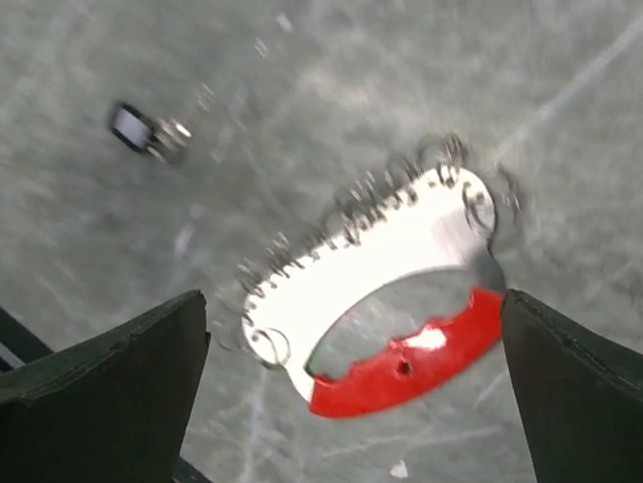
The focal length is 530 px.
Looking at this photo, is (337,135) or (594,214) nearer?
(594,214)

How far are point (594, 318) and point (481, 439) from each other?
7.6 cm

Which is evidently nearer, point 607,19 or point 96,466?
point 96,466

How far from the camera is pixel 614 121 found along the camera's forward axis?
214 mm

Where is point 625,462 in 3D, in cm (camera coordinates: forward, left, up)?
(7.3, -4.5, -3.3)

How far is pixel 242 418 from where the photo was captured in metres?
0.30

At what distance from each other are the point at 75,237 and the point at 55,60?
0.13m

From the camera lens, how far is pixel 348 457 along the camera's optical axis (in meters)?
0.27

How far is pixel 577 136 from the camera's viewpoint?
221 millimetres

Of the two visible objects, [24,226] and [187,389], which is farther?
[24,226]

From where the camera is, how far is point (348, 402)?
0.872 feet

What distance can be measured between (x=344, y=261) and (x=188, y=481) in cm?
16.7

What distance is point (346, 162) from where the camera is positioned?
10.76 inches

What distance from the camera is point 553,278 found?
22.4 centimetres

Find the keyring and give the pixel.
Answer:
[388, 270]

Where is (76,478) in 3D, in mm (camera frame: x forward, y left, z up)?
(88, 39, -38)

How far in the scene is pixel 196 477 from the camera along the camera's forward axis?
12.42 inches

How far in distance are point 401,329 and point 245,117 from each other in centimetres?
14.9
